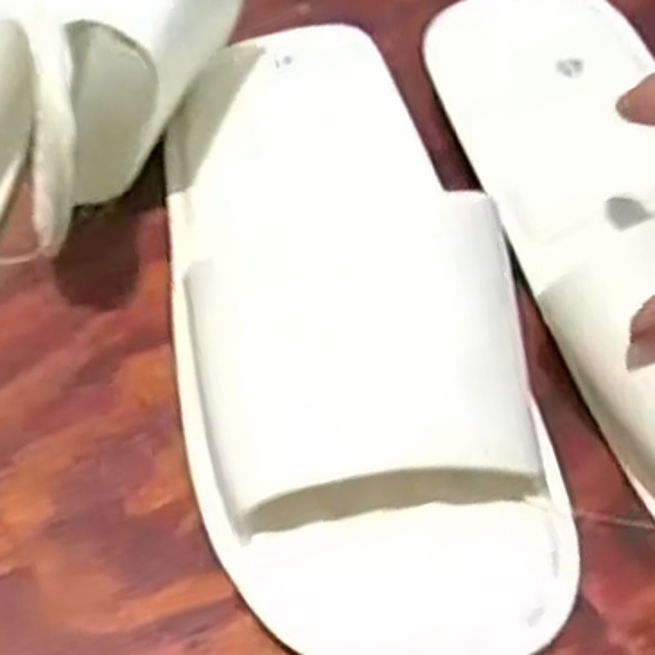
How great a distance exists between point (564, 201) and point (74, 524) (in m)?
0.209

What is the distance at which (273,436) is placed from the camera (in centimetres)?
35.0

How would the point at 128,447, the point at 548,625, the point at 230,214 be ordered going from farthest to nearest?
the point at 230,214, the point at 128,447, the point at 548,625

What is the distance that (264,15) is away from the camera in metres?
0.516

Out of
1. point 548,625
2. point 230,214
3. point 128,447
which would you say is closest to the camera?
point 548,625

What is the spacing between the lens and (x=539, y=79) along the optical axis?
448mm

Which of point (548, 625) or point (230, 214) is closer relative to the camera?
point (548, 625)

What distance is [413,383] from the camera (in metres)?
0.354

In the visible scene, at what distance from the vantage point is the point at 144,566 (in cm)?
36.5

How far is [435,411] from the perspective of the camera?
0.351 metres

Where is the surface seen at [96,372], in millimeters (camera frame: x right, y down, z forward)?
(-82, 16, 409)

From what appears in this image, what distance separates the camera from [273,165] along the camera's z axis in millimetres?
442

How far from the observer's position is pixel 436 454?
34.9cm

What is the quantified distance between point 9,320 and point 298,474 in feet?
0.453

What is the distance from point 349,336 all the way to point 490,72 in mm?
146

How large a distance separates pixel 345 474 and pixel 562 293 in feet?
0.309

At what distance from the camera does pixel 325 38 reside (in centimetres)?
47.2

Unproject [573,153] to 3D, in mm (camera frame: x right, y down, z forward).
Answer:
(91, -63, 434)

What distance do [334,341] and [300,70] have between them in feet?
0.492

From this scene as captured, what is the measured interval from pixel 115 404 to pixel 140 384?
0.037 ft

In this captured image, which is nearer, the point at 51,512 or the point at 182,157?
the point at 51,512

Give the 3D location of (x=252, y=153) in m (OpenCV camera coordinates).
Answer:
(-0.029, -0.065, 0.448)
